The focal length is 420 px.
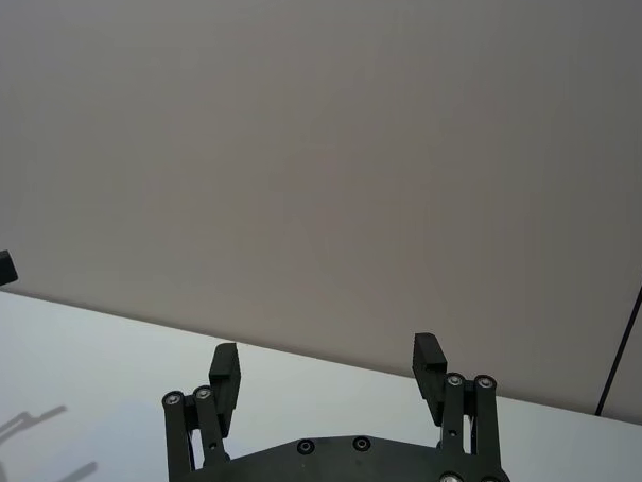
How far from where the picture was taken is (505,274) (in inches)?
15.36

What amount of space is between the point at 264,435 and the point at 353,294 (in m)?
0.165

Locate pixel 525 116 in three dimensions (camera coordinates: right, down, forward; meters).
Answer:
(0.162, -0.099, 0.331)

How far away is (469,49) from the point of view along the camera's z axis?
1.062 feet

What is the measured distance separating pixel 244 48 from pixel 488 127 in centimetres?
22.3

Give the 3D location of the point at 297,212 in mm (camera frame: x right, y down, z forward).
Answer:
(-24, -29, 428)

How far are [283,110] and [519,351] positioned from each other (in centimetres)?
33.1

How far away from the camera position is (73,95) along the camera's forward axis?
448 millimetres

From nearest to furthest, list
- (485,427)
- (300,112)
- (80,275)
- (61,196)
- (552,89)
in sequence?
(485,427) → (552,89) → (300,112) → (61,196) → (80,275)

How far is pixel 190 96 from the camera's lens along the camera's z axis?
409 mm

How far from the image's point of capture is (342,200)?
0.408 meters

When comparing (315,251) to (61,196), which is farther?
(61,196)

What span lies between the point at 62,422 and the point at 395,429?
31.9 centimetres

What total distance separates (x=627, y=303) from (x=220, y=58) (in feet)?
1.398

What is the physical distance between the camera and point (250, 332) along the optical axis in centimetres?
51.4

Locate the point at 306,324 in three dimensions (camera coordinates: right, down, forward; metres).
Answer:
(-0.017, 0.097, 0.484)

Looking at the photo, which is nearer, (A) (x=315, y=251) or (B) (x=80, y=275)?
(A) (x=315, y=251)

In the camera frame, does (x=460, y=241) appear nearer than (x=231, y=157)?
Yes

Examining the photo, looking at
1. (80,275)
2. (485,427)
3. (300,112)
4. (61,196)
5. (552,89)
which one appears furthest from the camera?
(80,275)

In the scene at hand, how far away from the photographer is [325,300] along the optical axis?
1.521 feet

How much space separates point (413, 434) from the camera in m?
0.393

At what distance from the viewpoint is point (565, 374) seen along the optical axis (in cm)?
41.5

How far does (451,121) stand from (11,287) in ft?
2.150
